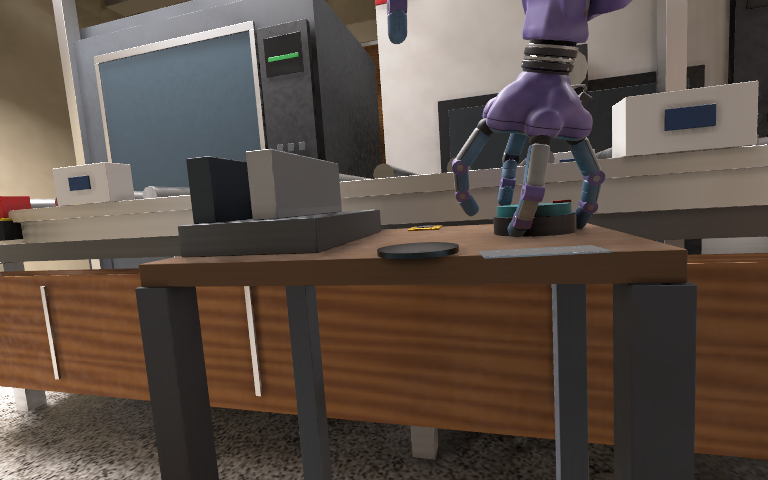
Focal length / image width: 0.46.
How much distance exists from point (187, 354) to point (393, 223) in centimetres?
72.4

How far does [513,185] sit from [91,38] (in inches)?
160.35

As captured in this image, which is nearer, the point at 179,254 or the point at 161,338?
the point at 161,338

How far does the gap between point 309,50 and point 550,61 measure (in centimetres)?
258.2

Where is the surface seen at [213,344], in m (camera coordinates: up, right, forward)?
(-0.351, -0.572, 1.239)

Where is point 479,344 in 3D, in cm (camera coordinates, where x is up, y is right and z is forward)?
(-28.5, 26.0, 100.6)

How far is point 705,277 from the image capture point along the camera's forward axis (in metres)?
0.852

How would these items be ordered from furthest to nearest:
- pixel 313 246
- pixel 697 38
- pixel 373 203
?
pixel 697 38 > pixel 373 203 > pixel 313 246

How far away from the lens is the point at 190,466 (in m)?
0.488

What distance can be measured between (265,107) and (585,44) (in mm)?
2147

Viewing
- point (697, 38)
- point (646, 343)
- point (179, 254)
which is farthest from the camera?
point (697, 38)

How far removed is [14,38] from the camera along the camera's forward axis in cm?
474.6

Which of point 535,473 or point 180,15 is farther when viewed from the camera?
point 180,15

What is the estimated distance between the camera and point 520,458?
1231mm

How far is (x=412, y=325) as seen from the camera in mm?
1050

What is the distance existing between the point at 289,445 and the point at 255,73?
252.3cm

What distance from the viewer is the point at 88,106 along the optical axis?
3.242 metres

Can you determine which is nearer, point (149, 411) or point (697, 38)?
point (149, 411)

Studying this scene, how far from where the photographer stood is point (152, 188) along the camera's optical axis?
145.3cm

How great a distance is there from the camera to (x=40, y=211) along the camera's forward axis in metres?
1.466

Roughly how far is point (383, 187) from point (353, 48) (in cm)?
286.0

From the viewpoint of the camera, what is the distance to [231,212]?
565mm

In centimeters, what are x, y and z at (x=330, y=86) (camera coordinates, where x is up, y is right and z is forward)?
(119.1, -41.5, 286.4)
